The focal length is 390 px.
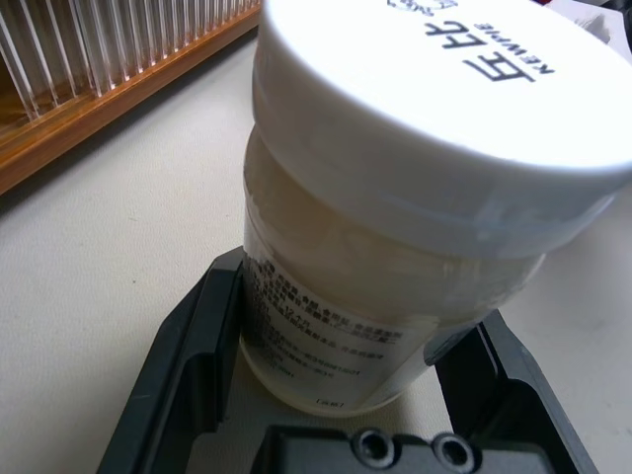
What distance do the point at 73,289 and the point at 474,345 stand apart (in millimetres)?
109

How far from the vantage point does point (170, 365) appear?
0.064 m

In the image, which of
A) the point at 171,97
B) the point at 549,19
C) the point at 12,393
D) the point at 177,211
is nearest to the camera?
the point at 549,19

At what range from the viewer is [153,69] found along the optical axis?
0.175m

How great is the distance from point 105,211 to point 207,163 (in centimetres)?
4.4

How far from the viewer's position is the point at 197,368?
0.067 metres

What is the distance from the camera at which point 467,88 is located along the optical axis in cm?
5.1

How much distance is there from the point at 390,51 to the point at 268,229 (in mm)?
31

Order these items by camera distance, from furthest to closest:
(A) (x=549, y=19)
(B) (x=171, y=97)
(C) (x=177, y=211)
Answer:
(B) (x=171, y=97)
(C) (x=177, y=211)
(A) (x=549, y=19)

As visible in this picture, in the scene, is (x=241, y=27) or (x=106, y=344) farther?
(x=241, y=27)

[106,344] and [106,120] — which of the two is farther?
[106,120]

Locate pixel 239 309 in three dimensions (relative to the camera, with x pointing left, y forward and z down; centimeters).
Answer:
(1.6, 8.2, 1.5)

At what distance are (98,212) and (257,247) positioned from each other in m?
0.095

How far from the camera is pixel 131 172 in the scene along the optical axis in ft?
0.492

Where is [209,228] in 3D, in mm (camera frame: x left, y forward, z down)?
(37, 135, -3)

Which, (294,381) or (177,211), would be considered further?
(177,211)

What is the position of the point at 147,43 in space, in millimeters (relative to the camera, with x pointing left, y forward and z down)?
(75, 171, -86)

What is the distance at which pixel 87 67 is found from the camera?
14.9cm

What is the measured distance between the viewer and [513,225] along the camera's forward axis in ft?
0.166

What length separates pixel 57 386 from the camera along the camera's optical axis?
9.4cm

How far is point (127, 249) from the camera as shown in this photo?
0.125m

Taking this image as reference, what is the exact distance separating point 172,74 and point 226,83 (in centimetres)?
3.0

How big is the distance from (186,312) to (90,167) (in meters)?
0.108
